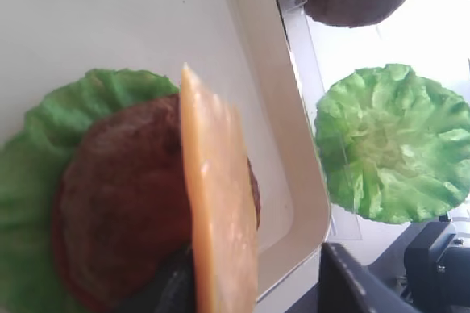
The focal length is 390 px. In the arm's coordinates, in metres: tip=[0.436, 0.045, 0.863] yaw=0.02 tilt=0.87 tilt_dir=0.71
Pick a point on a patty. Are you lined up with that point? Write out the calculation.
Patty: at (122, 225)
Spot straight below the gripper: (128, 245)
Gap right in the image ≈ -0.025 m
Gap up in the image ≈ 0.010 m
Image right, in the arm's axes = (cos(yaw), sin(yaw)) = (cos(0.02), sin(0.02)) = (1.000, 0.020)
Image up, in the arm's axes = (-sin(yaw), cos(yaw)) = (-0.020, 1.000)
Move = gap right × image right + gap up × image up = -0.025 × (1.000, 0.020) + 0.010 × (-0.020, 1.000) = (-0.025, 0.009) m
New position = tip + move = (0.436, 0.045) + (-0.025, 0.009) = (0.411, 0.054) m
Length of the move = √((-0.025)² + 0.009²) = 0.027 m
Lined up (within 0.02 m)? 0.027 ≥ 0.02, so no
